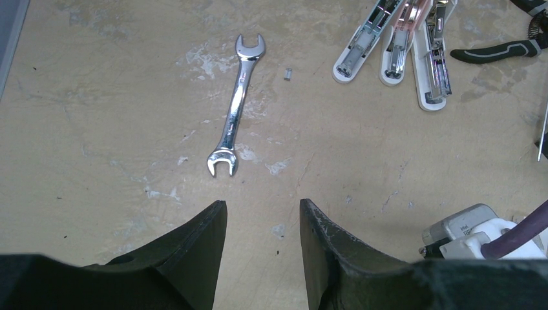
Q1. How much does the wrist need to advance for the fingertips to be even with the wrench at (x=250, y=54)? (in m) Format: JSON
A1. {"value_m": 0.225}

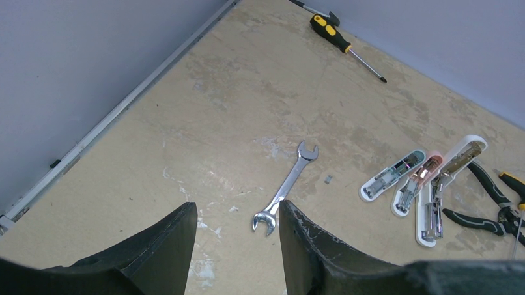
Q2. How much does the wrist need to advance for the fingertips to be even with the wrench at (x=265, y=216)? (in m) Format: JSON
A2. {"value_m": 0.124}

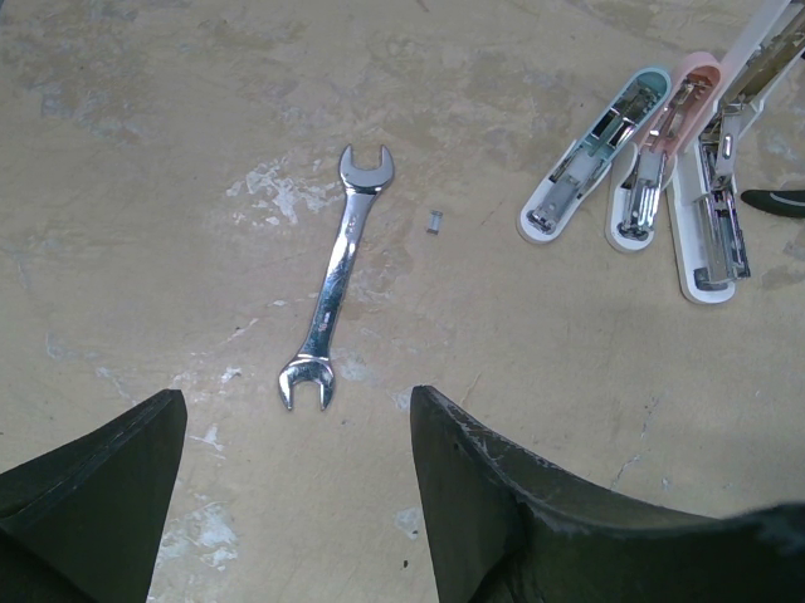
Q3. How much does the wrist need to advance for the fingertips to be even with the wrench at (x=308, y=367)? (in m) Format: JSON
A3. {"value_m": 0.109}

